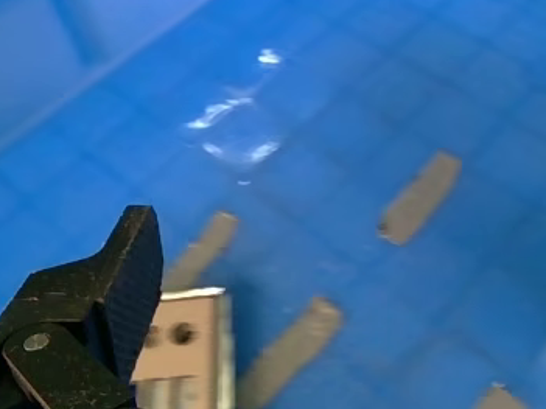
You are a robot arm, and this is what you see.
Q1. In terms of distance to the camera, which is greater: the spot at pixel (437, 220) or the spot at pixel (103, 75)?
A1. spot at pixel (103, 75)

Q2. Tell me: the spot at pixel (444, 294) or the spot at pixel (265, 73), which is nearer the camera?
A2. spot at pixel (444, 294)

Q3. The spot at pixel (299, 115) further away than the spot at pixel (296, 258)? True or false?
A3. True

